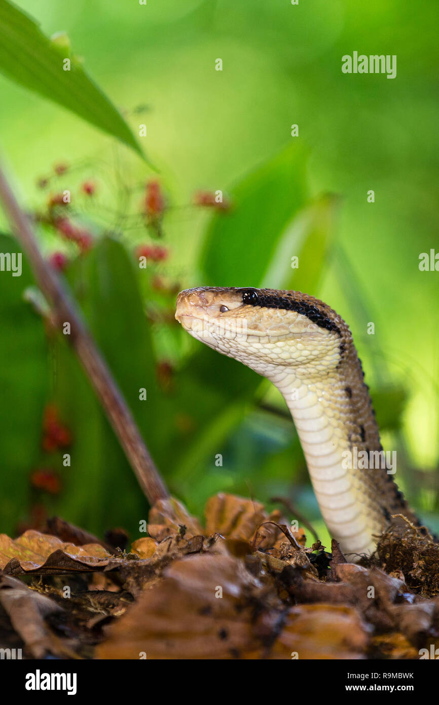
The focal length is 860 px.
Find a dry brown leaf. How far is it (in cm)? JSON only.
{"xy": [195, 614], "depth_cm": 20.9}
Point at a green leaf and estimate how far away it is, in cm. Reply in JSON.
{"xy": [130, 374], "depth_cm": 39.2}
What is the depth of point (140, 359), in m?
0.390
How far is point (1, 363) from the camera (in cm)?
37.0
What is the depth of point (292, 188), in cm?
43.2
